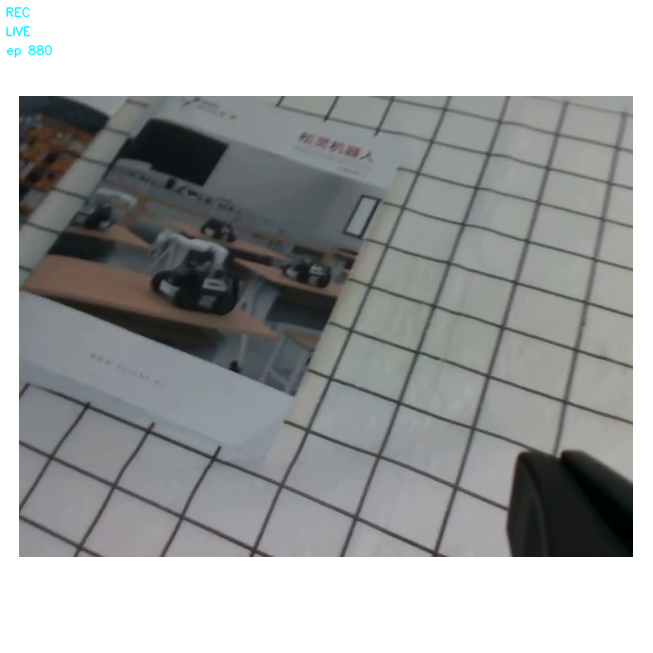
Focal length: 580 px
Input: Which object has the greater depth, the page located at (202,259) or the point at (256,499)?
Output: The page located at (202,259) is the farther one.
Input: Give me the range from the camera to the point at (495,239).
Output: Approximately 0.417 metres.
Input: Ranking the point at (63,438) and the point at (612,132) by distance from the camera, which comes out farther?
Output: The point at (612,132) is more distant.
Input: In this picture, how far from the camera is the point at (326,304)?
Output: It's 0.398 metres away.
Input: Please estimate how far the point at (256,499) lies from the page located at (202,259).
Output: ~0.173 metres
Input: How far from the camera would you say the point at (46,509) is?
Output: It's 0.352 metres away.
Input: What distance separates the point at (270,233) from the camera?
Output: 0.425 metres or so.
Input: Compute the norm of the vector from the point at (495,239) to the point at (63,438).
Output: Approximately 0.320 metres.
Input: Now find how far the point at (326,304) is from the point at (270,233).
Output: About 0.072 metres, straight-line.
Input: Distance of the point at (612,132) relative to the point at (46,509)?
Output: Around 0.483 metres.
